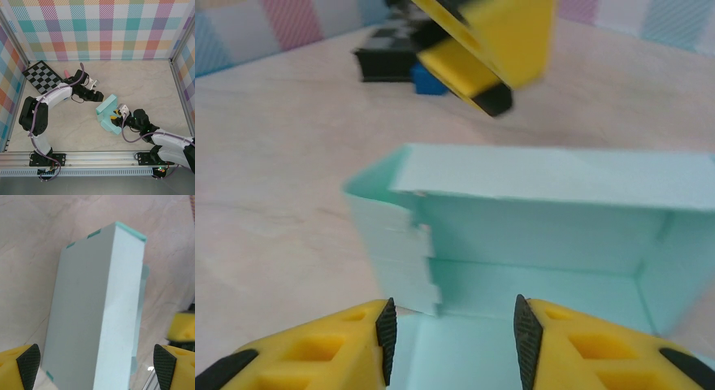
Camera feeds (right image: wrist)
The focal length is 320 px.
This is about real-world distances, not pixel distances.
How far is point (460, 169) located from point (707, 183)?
10.7cm

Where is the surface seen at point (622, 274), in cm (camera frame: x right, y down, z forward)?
(11.6, 5.3, 21.5)

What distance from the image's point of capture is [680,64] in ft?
1.412

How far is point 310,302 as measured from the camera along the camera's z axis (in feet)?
0.726

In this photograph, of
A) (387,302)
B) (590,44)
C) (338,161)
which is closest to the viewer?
(387,302)

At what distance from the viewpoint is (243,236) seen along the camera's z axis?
268 mm

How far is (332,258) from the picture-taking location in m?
0.246

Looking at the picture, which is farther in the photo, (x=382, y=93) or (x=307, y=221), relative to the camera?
(x=382, y=93)

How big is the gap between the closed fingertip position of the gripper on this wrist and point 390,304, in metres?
0.020

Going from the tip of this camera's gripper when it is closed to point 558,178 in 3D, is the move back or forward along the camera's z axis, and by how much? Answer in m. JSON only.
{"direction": "forward", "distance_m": 0.051}

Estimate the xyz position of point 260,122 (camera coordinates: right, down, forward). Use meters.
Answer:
(-0.242, -0.093, 0.402)

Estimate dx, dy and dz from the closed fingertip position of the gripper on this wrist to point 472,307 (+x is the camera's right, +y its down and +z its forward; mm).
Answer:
(12, 38, 118)

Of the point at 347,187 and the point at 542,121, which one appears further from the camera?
the point at 542,121

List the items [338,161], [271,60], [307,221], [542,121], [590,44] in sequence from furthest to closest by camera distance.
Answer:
[271,60]
[590,44]
[542,121]
[338,161]
[307,221]

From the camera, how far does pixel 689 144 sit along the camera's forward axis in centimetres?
31.0

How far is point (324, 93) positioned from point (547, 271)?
1.261 feet

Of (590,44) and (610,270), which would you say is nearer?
(610,270)

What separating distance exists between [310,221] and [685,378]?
275 millimetres

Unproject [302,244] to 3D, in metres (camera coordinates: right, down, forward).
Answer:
(-0.121, 0.039, 0.259)

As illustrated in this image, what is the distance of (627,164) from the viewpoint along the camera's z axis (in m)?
0.147

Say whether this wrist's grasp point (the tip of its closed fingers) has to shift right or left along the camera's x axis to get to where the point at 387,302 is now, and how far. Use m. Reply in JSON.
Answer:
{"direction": "left", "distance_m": 0.019}

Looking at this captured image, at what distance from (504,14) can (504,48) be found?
11mm

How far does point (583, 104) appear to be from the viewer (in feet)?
1.229

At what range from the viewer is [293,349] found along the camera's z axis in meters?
0.065

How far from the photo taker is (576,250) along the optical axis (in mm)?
205

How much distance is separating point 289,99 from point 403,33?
190 millimetres

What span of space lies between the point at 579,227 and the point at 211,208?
0.319m
